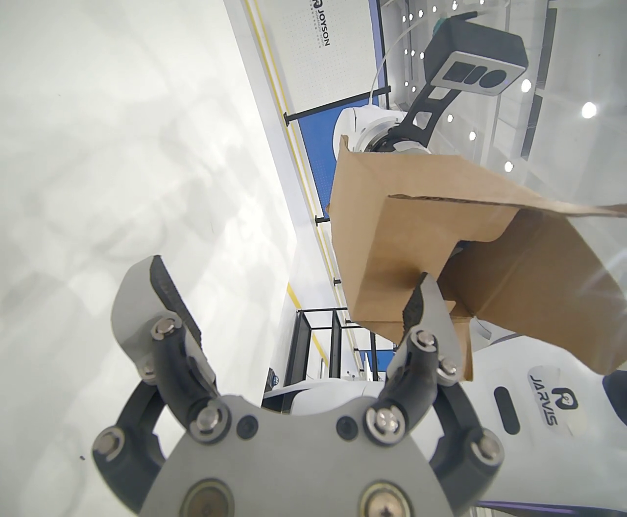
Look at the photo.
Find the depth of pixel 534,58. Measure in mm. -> 2862 millimetres.
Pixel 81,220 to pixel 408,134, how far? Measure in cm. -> 31.0 centimetres.
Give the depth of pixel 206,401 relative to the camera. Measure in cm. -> 6.3 centimetres.
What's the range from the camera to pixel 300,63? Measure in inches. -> 91.0 inches.
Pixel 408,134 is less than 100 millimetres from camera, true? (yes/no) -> No.
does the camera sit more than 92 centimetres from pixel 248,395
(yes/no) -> No.
